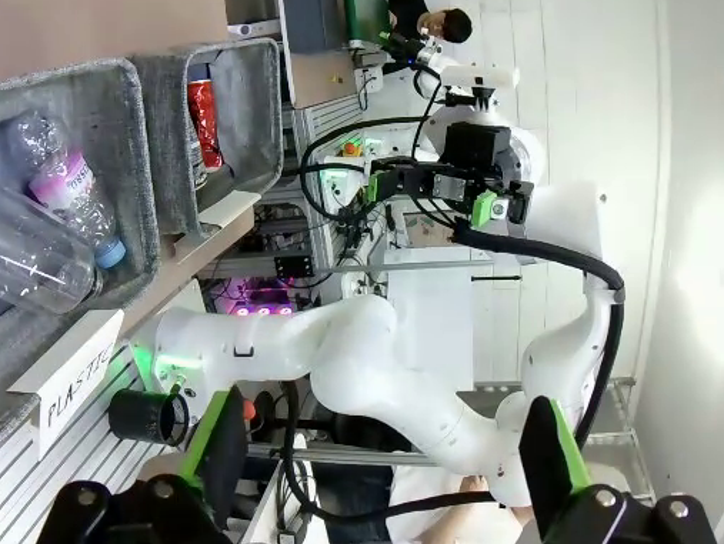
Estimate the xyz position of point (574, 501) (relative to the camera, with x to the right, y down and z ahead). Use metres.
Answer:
(0.044, 0.047, 0.093)

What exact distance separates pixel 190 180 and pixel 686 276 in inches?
151.36

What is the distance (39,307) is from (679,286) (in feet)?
13.467

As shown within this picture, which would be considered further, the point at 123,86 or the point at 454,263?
the point at 454,263

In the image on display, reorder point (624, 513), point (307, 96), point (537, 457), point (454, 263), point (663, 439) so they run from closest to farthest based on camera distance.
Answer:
point (624, 513) → point (537, 457) → point (307, 96) → point (454, 263) → point (663, 439)

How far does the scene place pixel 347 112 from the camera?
7.893 ft

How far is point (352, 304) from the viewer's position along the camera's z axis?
82.1cm

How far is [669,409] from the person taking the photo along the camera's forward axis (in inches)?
142.94

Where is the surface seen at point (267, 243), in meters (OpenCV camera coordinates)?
(-0.385, -0.117, 2.092)

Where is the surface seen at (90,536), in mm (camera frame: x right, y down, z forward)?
(-54, 52, 83)

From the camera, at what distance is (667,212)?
141.38 inches

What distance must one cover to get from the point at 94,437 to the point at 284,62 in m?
1.353

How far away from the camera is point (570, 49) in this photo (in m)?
3.374

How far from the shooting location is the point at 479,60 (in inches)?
140.11

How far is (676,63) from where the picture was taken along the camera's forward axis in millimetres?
3129

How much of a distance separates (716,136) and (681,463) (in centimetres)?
244.7

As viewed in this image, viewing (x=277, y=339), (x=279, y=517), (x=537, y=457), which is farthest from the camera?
(x=279, y=517)

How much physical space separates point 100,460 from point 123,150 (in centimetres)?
48.1

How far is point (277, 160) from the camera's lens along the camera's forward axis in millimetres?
809

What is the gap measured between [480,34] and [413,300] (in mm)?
2431

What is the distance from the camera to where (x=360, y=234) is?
2167mm

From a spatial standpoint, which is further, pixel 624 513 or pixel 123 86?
pixel 123 86

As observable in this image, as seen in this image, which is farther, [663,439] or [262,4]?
[663,439]
